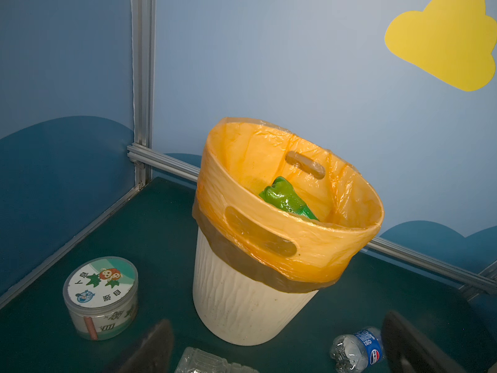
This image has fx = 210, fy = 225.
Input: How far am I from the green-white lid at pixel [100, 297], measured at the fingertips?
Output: About 296 mm from the green-white lid at pixel [100, 297].
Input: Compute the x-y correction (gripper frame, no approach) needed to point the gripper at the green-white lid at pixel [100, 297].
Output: To center the green-white lid at pixel [100, 297] on the tool axis, the gripper moves 226 mm left and 141 mm down.
